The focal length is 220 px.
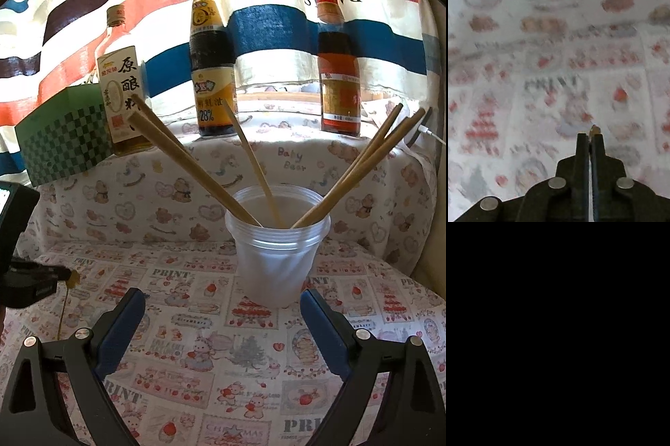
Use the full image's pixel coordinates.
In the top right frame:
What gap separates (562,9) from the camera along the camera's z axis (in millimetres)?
175

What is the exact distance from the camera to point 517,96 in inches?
7.82

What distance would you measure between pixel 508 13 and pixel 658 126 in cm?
15.8

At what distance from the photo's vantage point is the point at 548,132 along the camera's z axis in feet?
0.568

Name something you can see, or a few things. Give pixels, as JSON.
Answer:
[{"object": "thin utensil", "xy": [596, 129]}]

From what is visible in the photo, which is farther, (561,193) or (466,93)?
(466,93)

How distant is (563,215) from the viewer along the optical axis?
0.071 m

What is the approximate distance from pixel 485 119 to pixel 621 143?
0.125m

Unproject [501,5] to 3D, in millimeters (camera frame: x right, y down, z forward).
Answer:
(-53, -90, 168)

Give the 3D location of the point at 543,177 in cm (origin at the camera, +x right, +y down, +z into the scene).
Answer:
(-1.2, 5.1, 15.8)

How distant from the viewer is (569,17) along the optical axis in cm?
18.5

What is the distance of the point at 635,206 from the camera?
0.220 feet

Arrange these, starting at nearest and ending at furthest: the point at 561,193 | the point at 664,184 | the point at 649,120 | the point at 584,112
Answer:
the point at 561,193, the point at 664,184, the point at 649,120, the point at 584,112

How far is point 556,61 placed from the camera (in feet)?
0.661

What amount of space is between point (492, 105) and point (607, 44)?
0.408 ft

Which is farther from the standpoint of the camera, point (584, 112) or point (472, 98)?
point (472, 98)

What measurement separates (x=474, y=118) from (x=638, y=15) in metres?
0.187

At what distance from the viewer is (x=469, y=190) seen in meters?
0.172
